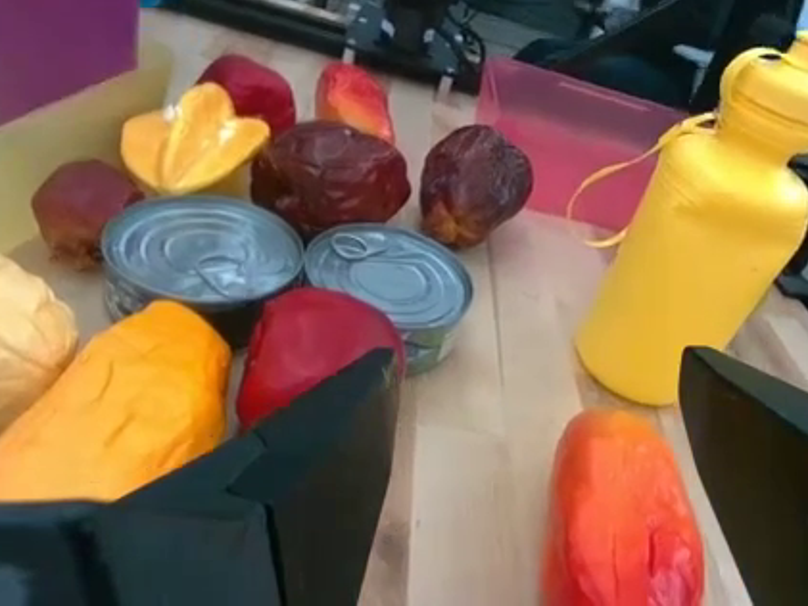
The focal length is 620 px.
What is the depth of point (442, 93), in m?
0.67
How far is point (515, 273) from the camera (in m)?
0.41
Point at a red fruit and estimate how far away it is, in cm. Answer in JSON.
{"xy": [87, 192], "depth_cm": 28.5}
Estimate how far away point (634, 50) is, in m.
0.72
